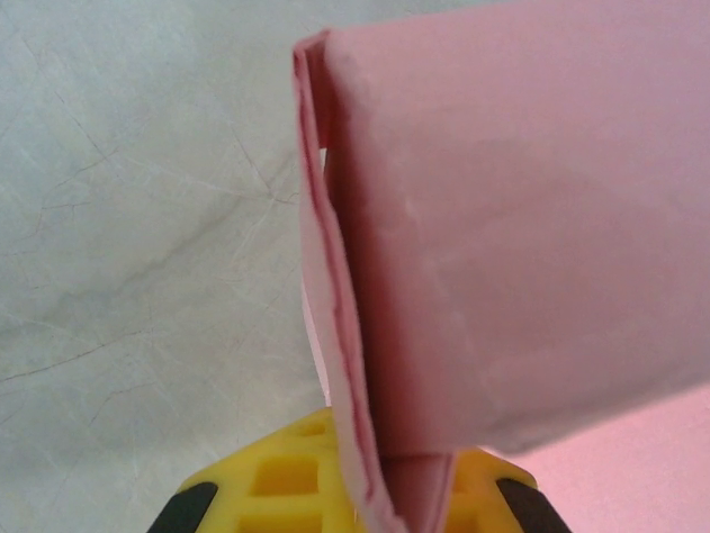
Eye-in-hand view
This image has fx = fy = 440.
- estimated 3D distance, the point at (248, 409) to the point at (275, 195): 7 centimetres
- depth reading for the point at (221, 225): 14 centimetres
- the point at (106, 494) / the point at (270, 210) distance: 10 centimetres
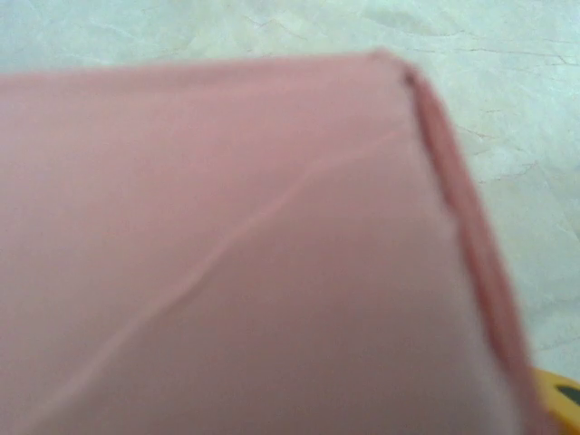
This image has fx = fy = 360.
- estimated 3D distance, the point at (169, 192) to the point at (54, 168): 5 centimetres
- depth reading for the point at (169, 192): 14 centimetres
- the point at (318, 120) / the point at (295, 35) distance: 5 centimetres
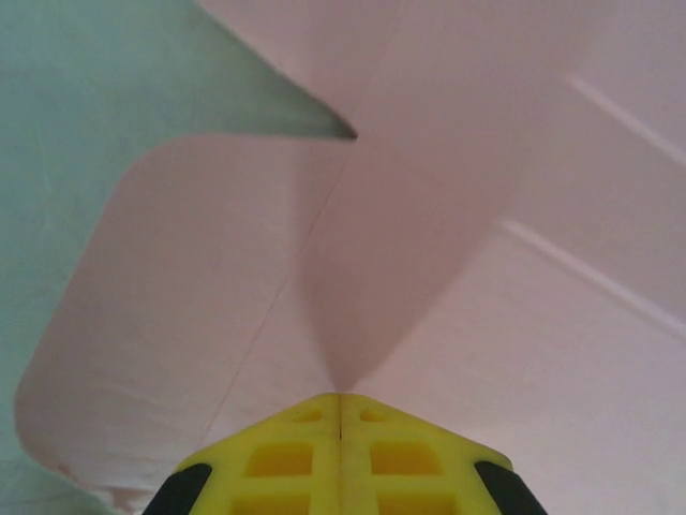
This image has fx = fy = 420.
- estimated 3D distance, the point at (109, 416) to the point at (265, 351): 4 centimetres
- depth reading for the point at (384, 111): 10 centimetres
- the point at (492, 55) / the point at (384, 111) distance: 3 centimetres
